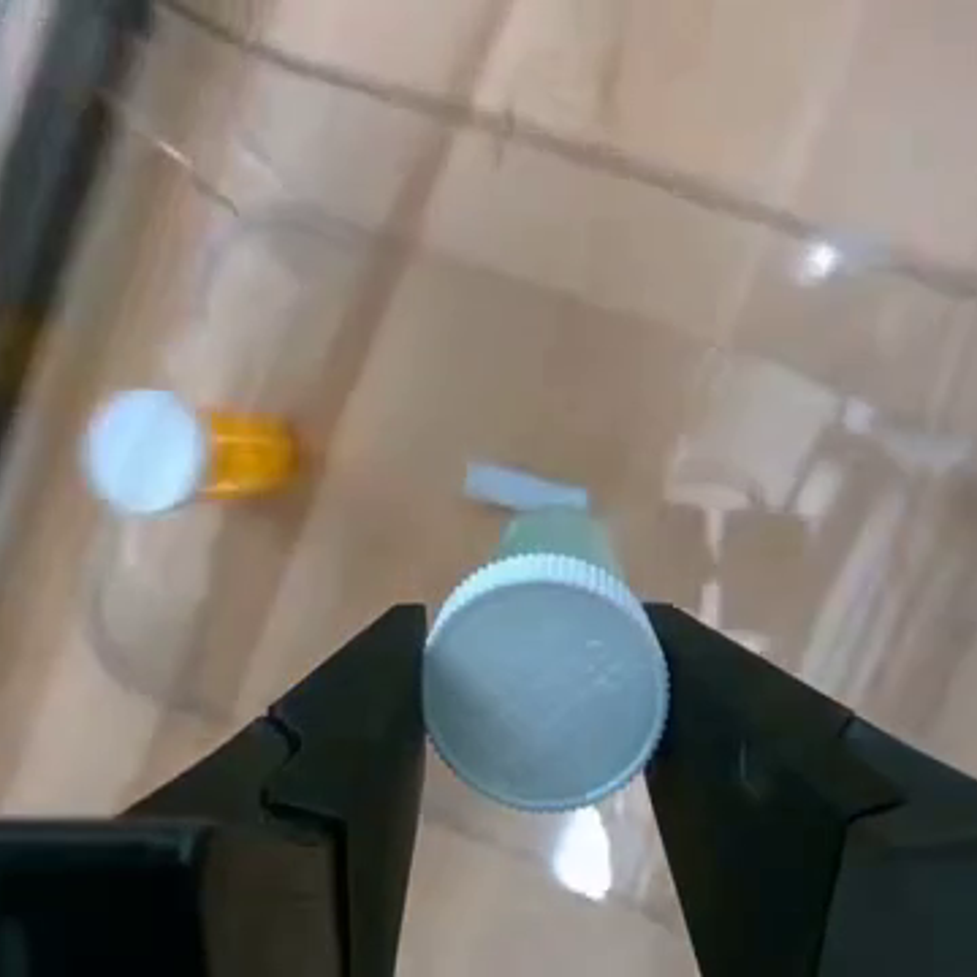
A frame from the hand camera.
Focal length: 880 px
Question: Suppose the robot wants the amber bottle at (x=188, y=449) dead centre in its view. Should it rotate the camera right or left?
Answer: left

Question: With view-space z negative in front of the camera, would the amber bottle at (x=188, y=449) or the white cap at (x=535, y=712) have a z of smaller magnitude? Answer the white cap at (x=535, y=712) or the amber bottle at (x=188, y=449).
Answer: the white cap

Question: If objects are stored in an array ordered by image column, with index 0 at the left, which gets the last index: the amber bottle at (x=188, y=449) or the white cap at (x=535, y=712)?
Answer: the white cap

